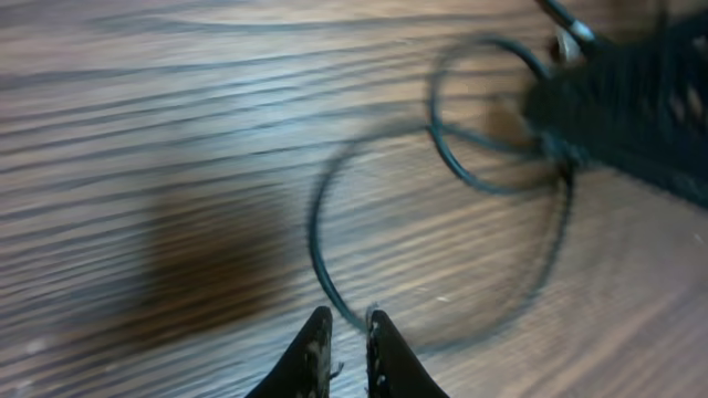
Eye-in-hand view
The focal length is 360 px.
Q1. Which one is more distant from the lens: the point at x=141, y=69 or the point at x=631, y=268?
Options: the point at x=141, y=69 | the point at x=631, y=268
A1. the point at x=631, y=268

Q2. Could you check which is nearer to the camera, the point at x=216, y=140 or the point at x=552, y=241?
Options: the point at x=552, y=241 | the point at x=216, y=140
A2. the point at x=216, y=140

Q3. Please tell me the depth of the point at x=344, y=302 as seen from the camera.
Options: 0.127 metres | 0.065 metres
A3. 0.127 metres

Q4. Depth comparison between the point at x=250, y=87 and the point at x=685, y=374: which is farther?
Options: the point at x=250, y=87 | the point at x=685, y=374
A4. the point at x=685, y=374

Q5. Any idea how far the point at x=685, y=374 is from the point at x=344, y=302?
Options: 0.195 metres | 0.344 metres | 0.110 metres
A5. 0.195 metres

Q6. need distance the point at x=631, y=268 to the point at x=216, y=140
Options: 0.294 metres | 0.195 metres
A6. 0.195 metres

